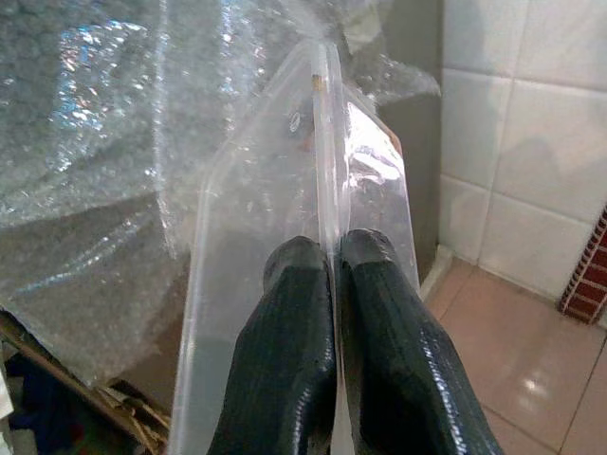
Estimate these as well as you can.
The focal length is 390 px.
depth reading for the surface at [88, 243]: 21.7cm
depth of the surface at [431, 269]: 81.4cm
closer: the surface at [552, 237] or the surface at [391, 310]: The surface at [391, 310]
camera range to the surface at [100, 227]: 21.5cm
